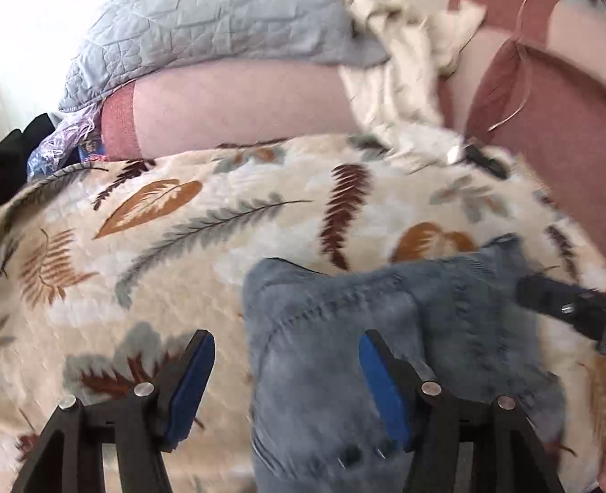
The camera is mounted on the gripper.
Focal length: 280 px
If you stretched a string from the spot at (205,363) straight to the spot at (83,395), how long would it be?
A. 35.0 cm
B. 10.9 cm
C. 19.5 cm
C
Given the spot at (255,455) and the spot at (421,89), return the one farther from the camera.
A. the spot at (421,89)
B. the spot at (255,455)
A
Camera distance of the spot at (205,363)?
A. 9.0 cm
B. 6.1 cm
A
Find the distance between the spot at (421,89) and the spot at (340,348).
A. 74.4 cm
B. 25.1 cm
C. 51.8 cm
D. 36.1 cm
C
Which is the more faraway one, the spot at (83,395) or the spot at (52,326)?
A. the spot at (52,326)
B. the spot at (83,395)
A
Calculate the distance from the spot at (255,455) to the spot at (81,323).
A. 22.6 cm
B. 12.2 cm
A
